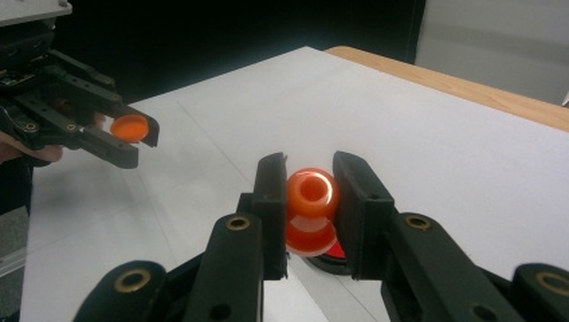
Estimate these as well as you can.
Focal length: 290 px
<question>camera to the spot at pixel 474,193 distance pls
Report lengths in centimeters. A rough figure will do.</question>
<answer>25</answer>
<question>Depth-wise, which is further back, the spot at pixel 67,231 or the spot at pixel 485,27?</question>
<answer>spot at pixel 485,27</answer>
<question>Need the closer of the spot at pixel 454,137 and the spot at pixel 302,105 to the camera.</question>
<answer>spot at pixel 454,137</answer>
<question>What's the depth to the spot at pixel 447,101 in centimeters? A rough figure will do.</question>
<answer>38</answer>
